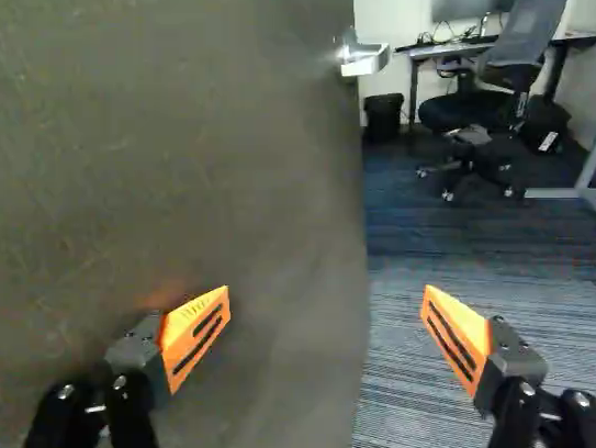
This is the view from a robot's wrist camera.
distance from the office chair at [473, 111] to the striped carpet at [440, 245], in meters? approximately 0.80 m
Need depth of the desk at [572, 40] from the camera. Use meters. approximately 1.59 m
Give me the depth of the striped carpet at [440, 245]. Use meters. approximately 1.37 m
Along the viewing direction, how far away is the office chair at [473, 111], in meters? approximately 1.45 m
Okay, the black bin at [382, 116] versus pixel [557, 276]: which one's closer to the camera? pixel [557, 276]
Give me the direct distance from the desk at [572, 40] to the black bin at [382, 116]. Use meters. approximately 1.39 m
Guess how far pixel [162, 377] is from the lens. Use meters. approximately 0.12 m
